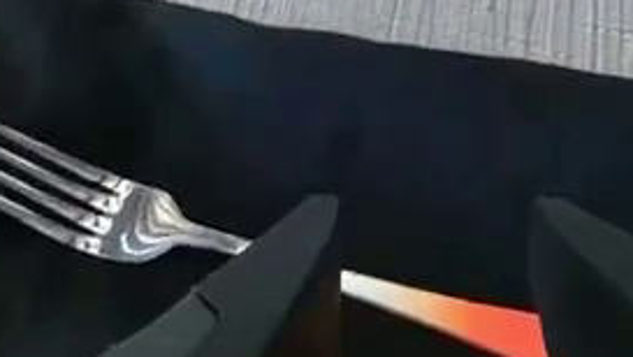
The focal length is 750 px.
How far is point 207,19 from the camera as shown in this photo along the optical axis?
218mm

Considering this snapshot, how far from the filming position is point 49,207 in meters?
0.20

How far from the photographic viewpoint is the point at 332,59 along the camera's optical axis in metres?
0.21

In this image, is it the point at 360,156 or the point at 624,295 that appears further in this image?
the point at 360,156

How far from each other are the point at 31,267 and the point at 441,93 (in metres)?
0.12

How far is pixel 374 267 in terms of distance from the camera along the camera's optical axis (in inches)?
7.77

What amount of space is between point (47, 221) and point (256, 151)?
0.06 metres

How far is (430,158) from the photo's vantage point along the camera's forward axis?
0.21 metres

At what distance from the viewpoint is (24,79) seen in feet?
0.69

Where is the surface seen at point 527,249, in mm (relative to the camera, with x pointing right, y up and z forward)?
(56, -19, 199)

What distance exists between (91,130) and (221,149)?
1.39 inches

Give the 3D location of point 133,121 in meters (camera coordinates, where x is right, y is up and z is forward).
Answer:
(-0.050, 0.016, 0.210)

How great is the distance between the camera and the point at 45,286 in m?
0.19

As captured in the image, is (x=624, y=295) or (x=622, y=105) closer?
(x=624, y=295)

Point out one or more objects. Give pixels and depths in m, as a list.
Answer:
- orange-handled fork (117, 212): 0.199 m
- black cloth napkin (309, 144): 0.209 m

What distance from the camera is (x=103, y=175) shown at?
20.3 cm
